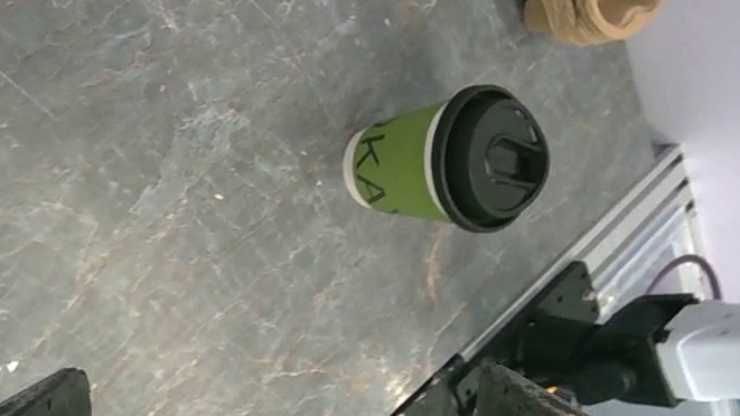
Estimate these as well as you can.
**State the lateral offset of the lid with respect to the gripper tips. Round it.**
13 centimetres to the right

**Relative to my fingertips, how far to the side is the green cup? Round it.**
10 centimetres to the right

**gripper pushed 10 centimetres where it points... still short of the green cup?**
yes

